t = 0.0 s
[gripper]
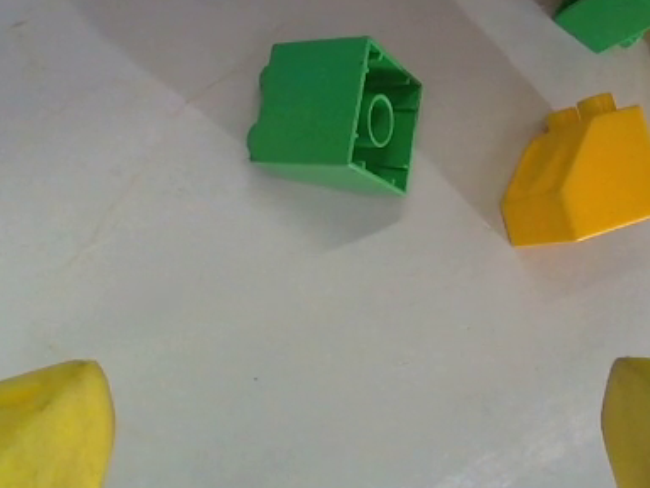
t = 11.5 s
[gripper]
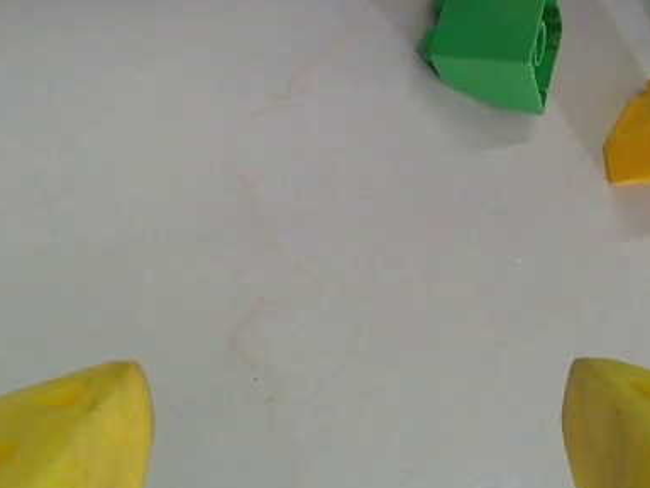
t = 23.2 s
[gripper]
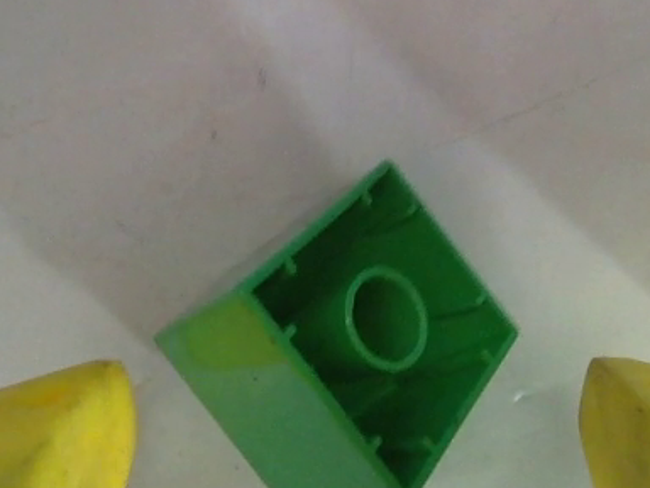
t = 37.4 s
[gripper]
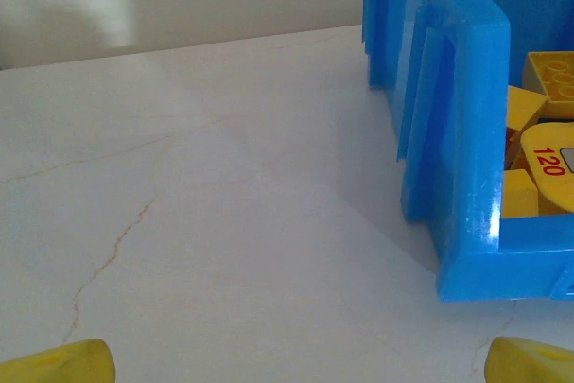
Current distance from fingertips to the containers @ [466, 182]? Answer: 2.8 inches.
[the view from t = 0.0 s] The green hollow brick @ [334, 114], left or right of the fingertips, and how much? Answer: 0.2 inches to the left.
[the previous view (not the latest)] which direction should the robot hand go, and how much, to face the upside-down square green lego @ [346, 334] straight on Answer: 0.1 inches to the left; 0.6 inches up.
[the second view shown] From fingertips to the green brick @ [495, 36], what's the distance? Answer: 4.6 inches.
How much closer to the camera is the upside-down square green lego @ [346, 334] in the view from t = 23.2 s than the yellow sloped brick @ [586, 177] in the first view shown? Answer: 3.3 inches.
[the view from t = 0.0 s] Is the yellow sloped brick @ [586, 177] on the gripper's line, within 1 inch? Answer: Nope.
